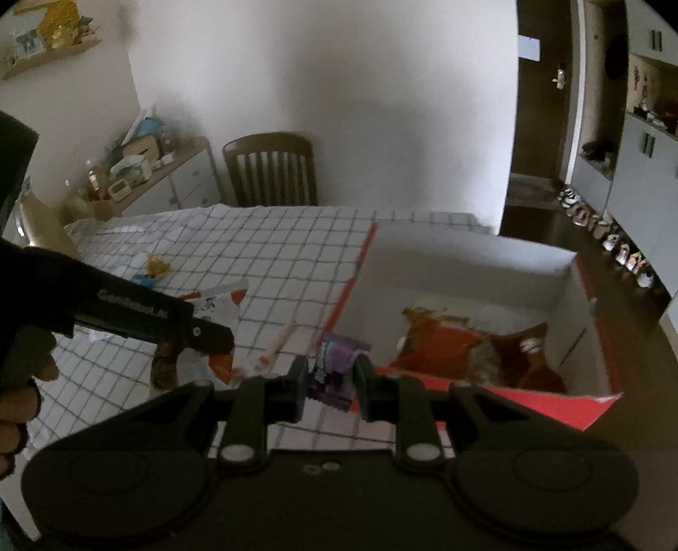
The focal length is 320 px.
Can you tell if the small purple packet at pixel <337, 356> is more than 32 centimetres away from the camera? No.
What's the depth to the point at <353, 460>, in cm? 5.5 centimetres from the camera.
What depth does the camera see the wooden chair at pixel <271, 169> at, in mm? 1285 millimetres from the camera.
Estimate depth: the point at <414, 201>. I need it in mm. Estimated at 1288 millimetres.
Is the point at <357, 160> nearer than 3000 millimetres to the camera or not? Yes.
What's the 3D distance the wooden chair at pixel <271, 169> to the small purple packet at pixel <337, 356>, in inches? Best guess: 51.3 inches.
